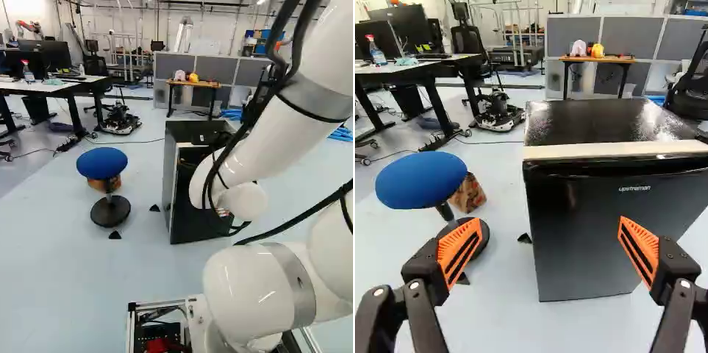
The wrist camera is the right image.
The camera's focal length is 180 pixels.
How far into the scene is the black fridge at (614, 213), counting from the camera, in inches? About 15.9 inches
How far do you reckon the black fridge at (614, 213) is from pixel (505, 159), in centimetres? About 146.4 centimetres
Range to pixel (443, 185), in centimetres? About 65.0 centimetres
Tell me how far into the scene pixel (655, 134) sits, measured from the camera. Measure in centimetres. About 40.3 centimetres
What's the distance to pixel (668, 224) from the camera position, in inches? About 17.3 inches
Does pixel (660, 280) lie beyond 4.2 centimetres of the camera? Yes
